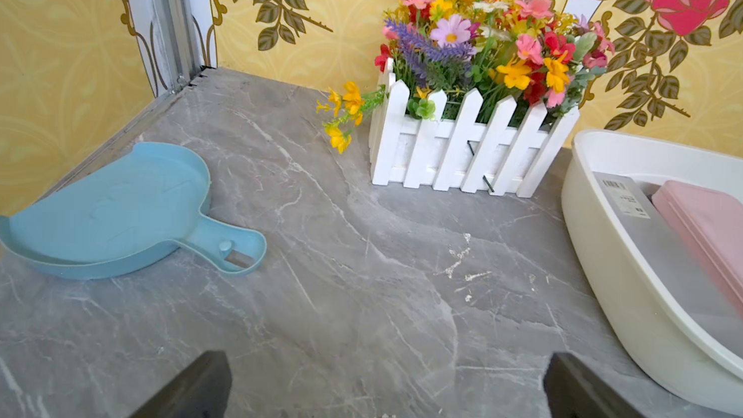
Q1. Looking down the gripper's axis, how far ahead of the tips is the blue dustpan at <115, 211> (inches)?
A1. Ignoring sideways offset, the blue dustpan at <115, 211> is ahead of the fingertips along the gripper's axis by 7.4 in.

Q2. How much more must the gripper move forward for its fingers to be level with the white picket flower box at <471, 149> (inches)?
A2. Measured along the approach axis, the fingertips are short of the white picket flower box at <471, 149> by 11.1 in.

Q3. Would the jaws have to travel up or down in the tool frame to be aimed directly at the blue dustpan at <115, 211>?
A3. To aim directly at the blue dustpan at <115, 211>, the end effector must shift, in its own frame, down.

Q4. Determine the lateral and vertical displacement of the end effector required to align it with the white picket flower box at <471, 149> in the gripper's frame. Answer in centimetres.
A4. The sideways and vertical offset from the gripper's axis to the white picket flower box at <471, 149> is 9.9 cm right and 5.0 cm down.

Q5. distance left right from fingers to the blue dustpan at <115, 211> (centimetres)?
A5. The lateral shift required before the jaws line up with the blue dustpan at <115, 211> is 23.1 cm left.

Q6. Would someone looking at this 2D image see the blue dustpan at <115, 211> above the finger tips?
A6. Yes.

